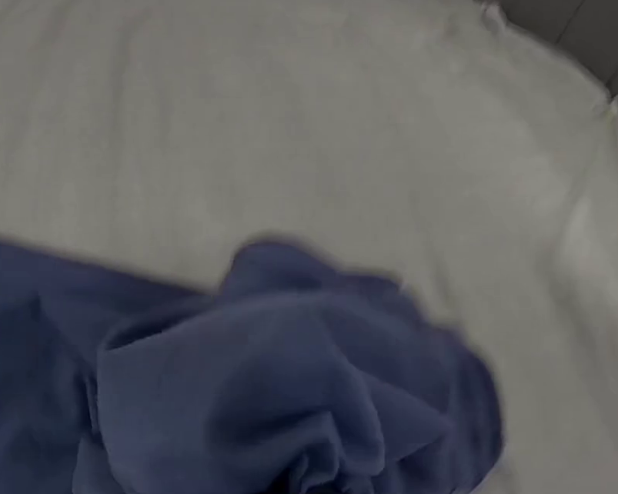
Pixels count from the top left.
What's the depth to the spot at (35, 109)? Give it in cm.

Approximately 27.5 centimetres.

what is distance of the spot at (449, 2) to the camera
Give it in cm.

It's roughly 80.6 centimetres from the lens.

I want to know how far the spot at (97, 10) is from the camera. Give it in cm.

Roughly 40.4 centimetres.

How much more distant than the spot at (285, 392) is the spot at (589, 111)? Give it in cm.

49.6 centimetres behind.

How far from the camera would you say the spot at (207, 328) is? Give it in cm.

About 12.8 centimetres.

Need depth of the spot at (445, 285) from the camera. Give it in cm.

Roughly 28.0 centimetres.

How far apart, point to point, are the spot at (97, 10) and the spot at (285, 392)? Give it in cm.

Approximately 47.7 centimetres.

